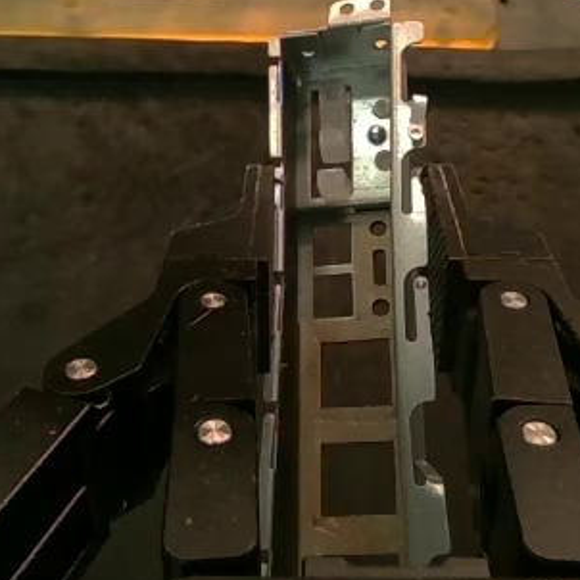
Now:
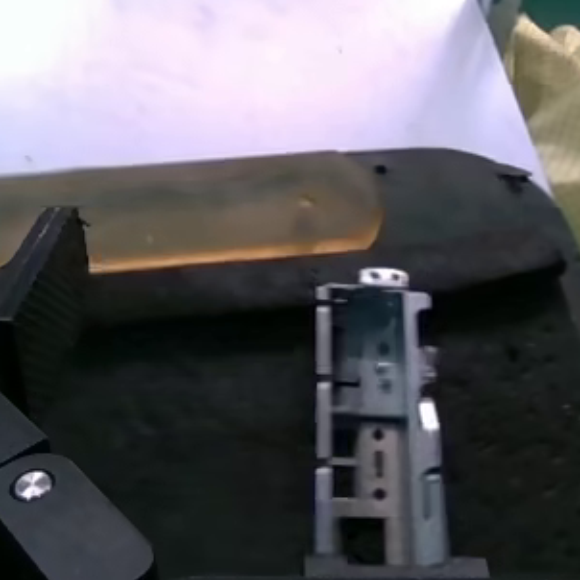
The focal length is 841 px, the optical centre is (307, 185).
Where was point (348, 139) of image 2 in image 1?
out of view
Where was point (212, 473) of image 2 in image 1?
hidden
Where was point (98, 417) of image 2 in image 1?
hidden
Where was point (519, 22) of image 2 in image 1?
out of view
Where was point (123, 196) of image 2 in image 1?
out of view
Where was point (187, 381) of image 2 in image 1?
hidden
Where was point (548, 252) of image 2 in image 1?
out of view
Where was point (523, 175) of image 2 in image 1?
out of view
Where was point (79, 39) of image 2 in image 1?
out of view
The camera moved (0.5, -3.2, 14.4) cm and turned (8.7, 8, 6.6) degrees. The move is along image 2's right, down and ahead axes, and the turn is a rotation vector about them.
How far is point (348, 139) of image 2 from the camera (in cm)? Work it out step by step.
Same point in image 1: out of view, so can't triangulate
Depth ≈ 37.2 cm
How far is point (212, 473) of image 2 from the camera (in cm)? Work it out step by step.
Same point in image 1: hidden, so can't triangulate
Depth ≈ 24.9 cm
